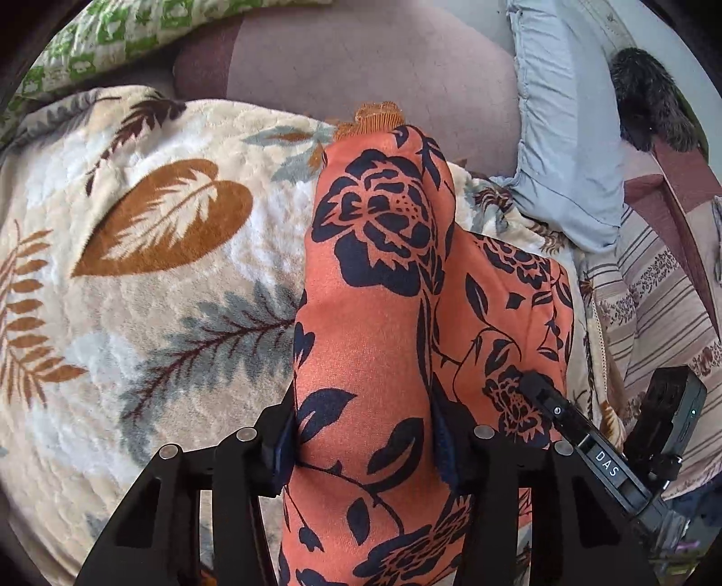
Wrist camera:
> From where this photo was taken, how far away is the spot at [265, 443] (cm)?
The spot at [265, 443] sits about 7.5 cm away.
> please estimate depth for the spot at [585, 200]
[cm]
It's 29.0 cm away.
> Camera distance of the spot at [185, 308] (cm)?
That's 16.5 cm.
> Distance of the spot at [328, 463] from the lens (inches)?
Somewhere near 3.2 in.
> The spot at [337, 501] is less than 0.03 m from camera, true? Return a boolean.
false
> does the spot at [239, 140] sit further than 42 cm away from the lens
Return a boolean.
false
